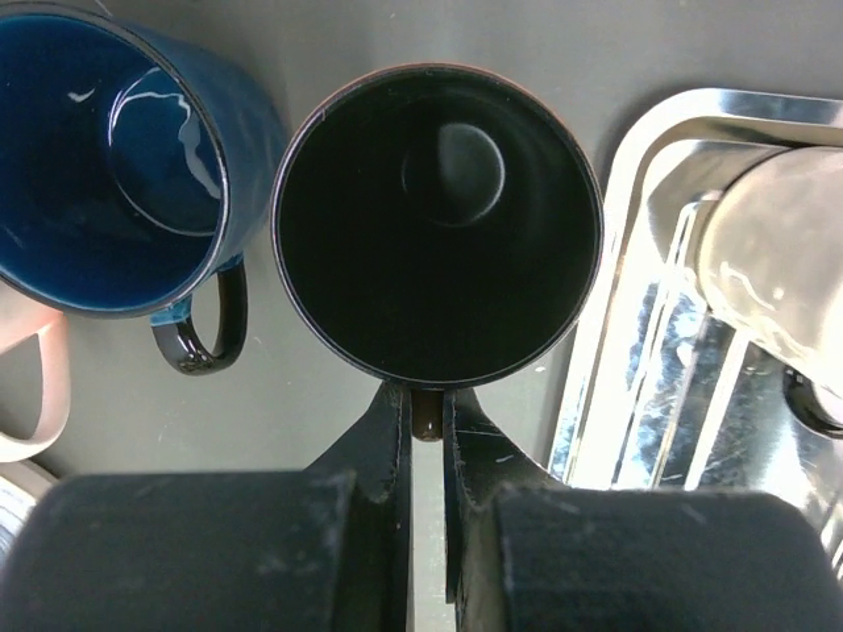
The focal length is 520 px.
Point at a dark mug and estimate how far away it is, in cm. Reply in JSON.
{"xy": [437, 244], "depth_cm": 16.3}
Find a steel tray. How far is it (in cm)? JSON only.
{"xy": [684, 113], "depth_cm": 20.8}
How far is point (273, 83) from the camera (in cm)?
21.4
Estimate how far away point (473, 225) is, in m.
0.168
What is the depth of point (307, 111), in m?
0.218
